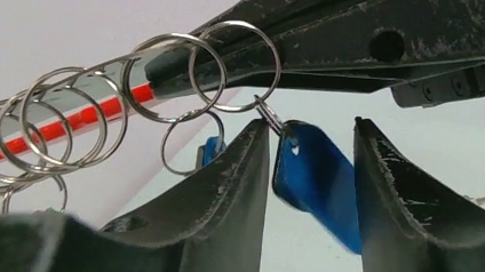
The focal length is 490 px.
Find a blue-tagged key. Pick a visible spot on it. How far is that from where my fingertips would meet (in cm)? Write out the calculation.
Where the fingertips would meet: pixel (311, 131), depth ≈ 14.9 cm
Blue-tagged key: pixel (320, 180), depth ≈ 14.0 cm
Forward = object depth - fingertip depth = 14.0 - 14.9 = -0.9 cm
Right of the fingertips ≈ 0.3 cm
Down from the fingertips ≈ 1.3 cm
Straight-line distance = √(forward² + right² + down²) = √((-0.9)² + 0.3² + 1.3²) = 1.6 cm
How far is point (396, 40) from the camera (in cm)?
11.6
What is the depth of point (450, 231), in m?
0.070
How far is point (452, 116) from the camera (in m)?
0.678
